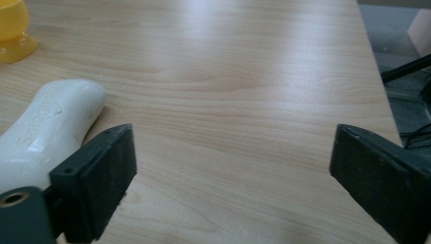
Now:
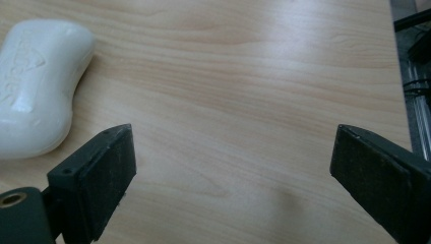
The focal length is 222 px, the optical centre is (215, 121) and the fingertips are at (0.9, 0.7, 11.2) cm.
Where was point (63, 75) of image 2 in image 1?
[75, 122]
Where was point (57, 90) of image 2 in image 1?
[69, 134]
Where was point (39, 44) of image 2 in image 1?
[59, 97]
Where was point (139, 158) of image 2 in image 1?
[136, 194]
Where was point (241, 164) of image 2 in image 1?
[233, 198]
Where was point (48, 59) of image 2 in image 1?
[64, 109]
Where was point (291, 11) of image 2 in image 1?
[281, 61]
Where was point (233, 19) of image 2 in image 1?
[228, 71]
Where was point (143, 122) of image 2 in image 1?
[142, 162]
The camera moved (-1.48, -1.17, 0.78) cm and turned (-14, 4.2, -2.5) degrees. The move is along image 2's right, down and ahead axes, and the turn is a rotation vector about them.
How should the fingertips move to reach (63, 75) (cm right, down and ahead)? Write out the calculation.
In image 1: (75, 122)
Lens distortion: small
With the camera's turn undone = (75, 122) rotated by (14, -4.2, 2.5) degrees = (47, 58)
Shift in y = 58 - 75 = -17 px
Pixels from centre = 58 - 121 = -63 px
Depth = (focal length * move down - pixels from centre * move ahead) / shift = (222 * (-1.17) - (-63) * 0.78) / (-17) = (-259.74 - (-49.14)) / (-17) = -210.6 / (-17) = 12.4 cm
Right of the camera = (x - centre x) * depth / focal length = (63 - 215) * 12.4 / 222 = -8.5 cm
Down from the camera = (y - centre y) * depth / focal length = (75 - 121) * 12.4 / 222 = -2.6 cm
Offset = (right, down, depth) - fingertips = (-8.5, -2.6, 12.4) - (0.9, 0.7, 11.2) = (-9.4, -3.3, 1.2) cm
If I closed now, would that point be between the fingertips? no
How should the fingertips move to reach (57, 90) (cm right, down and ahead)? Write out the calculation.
In image 1: (69, 134)
Lens distortion: small
With the camera's turn undone = (69, 134) rotated by (14, -4.2, 2.5) degrees = (42, 71)
Shift in y = 71 - 90 = -19 px
Pixels from centre = 71 - 121 = -50 px
Depth = (focal length * move down - pixels from centre * move ahead) / shift = (222 * (-1.17) - (-50) * 0.78) / (-19) = (-259.74 - (-39)) / (-19) = -220.74 / (-19) = 11.6 cm
Right of the camera = (x - centre x) * depth / focal length = (57 - 215) * 11.6 / 222 = -8.3 cm
Down from the camera = (y - centre y) * depth / focal length = (90 - 121) * 11.6 / 222 = -1.6 cm
Offset = (right, down, depth) - fingertips = (-8.3, -1.6, 11.6) - (0.9, 0.7, 11.2) = (-9.2, -2.3, 0.4) cm
If I closed now, would that point be between the fingertips? no
